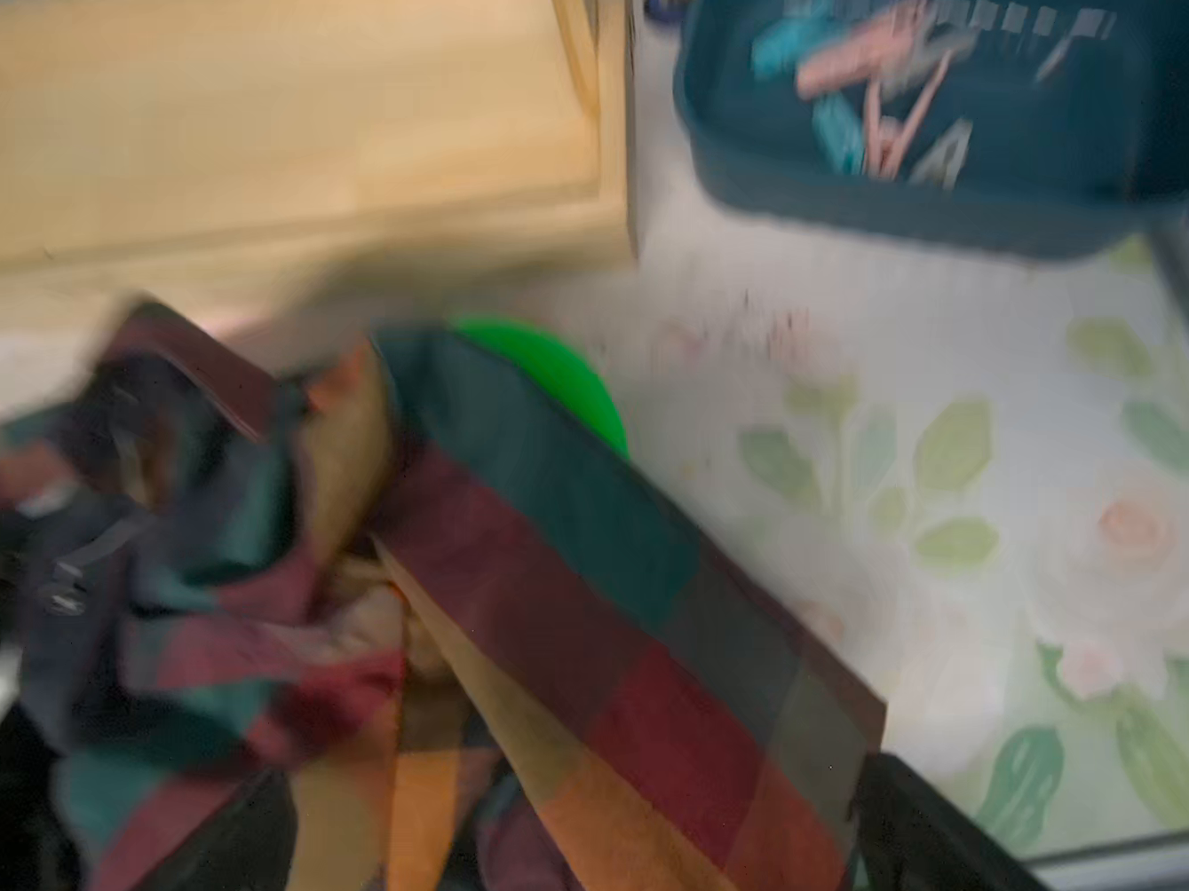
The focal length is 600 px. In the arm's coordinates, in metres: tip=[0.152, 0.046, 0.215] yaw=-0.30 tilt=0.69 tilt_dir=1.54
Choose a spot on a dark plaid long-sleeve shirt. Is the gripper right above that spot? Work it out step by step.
Dark plaid long-sleeve shirt: at (533, 584)
Spot straight below the gripper: (630, 681)
Offset right in the image ~ -0.029 m
Offset up in the image ~ 0.027 m
Image right, in the arm's axes = (cos(yaw), sin(yaw)) = (cos(-0.30), sin(-0.30)) = (0.955, -0.296)
Image up, in the arm's axes = (-sin(yaw), cos(yaw)) = (0.296, 0.955)
Move = offset right * image right + offset up * image up = -0.029 * (0.955, -0.296) + 0.027 * (0.296, 0.955) = (-0.020, 0.034) m
Target = tip + move = (0.152, 0.046) + (-0.020, 0.034) = (0.132, 0.080) m
Distance to move = sqrt((-0.020)**2 + 0.034**2) = 0.039 m
Lined up (within 0.02 m)? 0.039 >= 0.02, so no
